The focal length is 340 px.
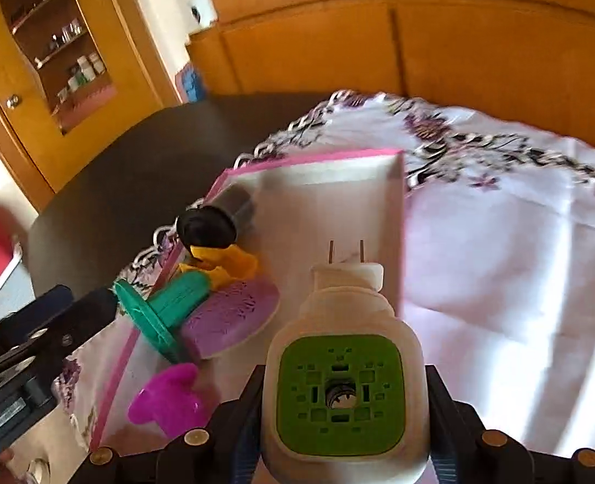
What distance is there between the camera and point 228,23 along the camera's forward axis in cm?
58.3

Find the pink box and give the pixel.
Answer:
(396, 206)

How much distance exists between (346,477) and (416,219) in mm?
224

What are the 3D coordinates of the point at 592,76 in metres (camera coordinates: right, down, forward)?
(0.341, -0.222, 0.253)

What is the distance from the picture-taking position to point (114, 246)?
0.402m

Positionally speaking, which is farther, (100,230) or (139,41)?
(139,41)

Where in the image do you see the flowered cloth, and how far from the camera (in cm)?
[542,257], 20.2 cm

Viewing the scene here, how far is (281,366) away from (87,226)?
536 millimetres

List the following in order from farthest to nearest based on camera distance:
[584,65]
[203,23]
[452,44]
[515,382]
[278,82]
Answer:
[203,23]
[278,82]
[452,44]
[584,65]
[515,382]

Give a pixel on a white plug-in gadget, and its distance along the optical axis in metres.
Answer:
[345,393], 0.085 metres

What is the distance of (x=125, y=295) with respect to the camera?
212 millimetres

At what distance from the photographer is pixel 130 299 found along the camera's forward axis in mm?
209

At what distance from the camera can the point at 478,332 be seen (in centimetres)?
18.0

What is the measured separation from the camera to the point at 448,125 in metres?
0.361

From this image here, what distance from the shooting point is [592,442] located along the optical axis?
108 millimetres

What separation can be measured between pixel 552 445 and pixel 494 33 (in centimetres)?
44.4

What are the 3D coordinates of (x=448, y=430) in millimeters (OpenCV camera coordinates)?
(37, 47, 69)

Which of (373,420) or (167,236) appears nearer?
(373,420)

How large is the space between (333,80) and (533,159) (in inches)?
14.73

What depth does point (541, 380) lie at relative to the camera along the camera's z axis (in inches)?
5.75
